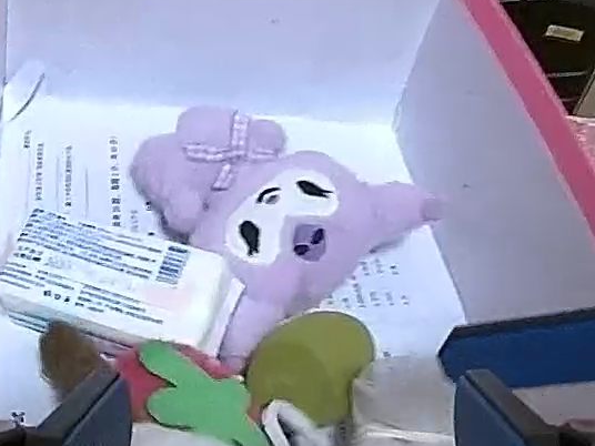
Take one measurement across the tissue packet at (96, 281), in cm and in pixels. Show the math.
True size ≈ 8.4 cm
Edge pixels: (2, 259), (224, 312)
Size in the image = sqrt((224 - 2)^2 + (312 - 259)^2) = 228 px
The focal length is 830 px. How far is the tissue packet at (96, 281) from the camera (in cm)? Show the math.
Distance = focal length * true size / size in the image = 830 * 8.4 / 228 = 30.6 cm
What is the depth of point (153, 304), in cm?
28.4
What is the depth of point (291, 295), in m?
0.309
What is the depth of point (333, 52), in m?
0.389
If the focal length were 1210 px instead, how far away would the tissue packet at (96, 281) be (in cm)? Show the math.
Distance = focal length * true size / size in the image = 1210 * 8.4 / 228 = 44.6 cm
